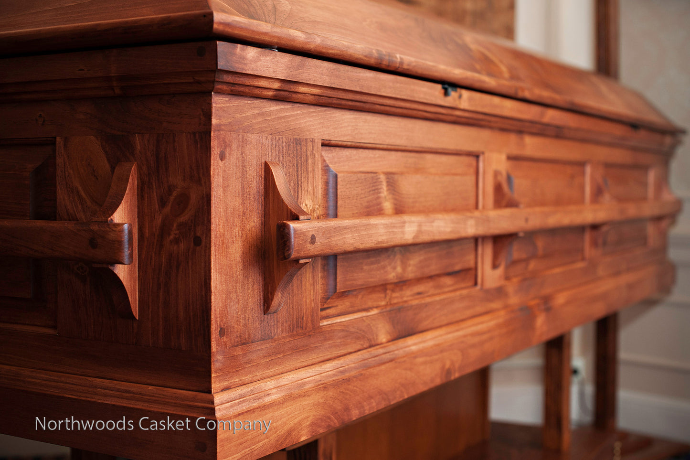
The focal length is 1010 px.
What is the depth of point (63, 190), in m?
1.560
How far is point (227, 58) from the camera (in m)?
1.457
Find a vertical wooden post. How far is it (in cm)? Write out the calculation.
Position in the image: (606, 373)
Opposite edges: (605, 430), (608, 316)
Apparent size = sqrt((608 - 605)^2 + (430 - 316)^2) = 114 px
Real size ≈ 40.1 cm
Depth = focal length * real size / apparent size = 1010 * 40.1 / 114 = 355.3 cm
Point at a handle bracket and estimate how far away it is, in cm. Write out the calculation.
Position in the image: (272, 244)
Opposite edges: (274, 312), (279, 164)
Apparent size = sqrt((279 - 274)^2 + (312 - 164)^2) = 148 px
Real size ≈ 22.9 cm
Depth = focal length * real size / apparent size = 1010 * 22.9 / 148 = 156.3 cm
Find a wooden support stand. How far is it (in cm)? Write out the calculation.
Position in the image: (557, 394)
Opposite edges: (557, 450), (558, 336)
Apparent size = sqrt((558 - 557)^2 + (450 - 336)^2) = 114 px
Real size ≈ 31.6 cm
Depth = focal length * real size / apparent size = 1010 * 31.6 / 114 = 280.0 cm
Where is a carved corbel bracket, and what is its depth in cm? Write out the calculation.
Position in the image: (122, 214)
Opposite edges: (120, 163), (124, 316)
Apparent size = sqrt((124 - 120)^2 + (316 - 163)^2) = 153 px
Real size ≈ 22.8 cm
Depth = focal length * real size / apparent size = 1010 * 22.8 / 153 = 150.5 cm
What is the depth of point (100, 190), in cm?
153.2
